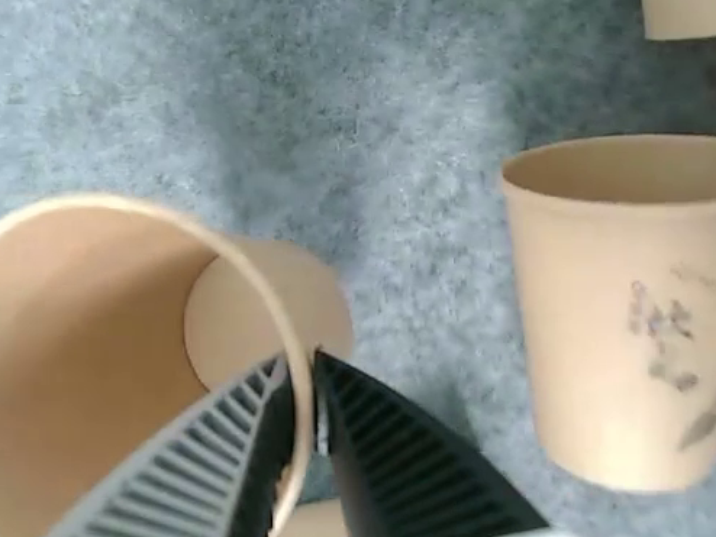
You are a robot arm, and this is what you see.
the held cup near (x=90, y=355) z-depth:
17.3 cm
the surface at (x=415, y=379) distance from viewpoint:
22.0 cm
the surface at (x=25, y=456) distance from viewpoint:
14.8 cm
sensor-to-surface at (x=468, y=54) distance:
18.7 cm
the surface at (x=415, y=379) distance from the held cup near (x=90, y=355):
10.2 cm
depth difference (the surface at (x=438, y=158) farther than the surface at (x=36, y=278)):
4.7 cm
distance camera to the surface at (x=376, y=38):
18.9 cm
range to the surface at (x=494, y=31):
18.5 cm
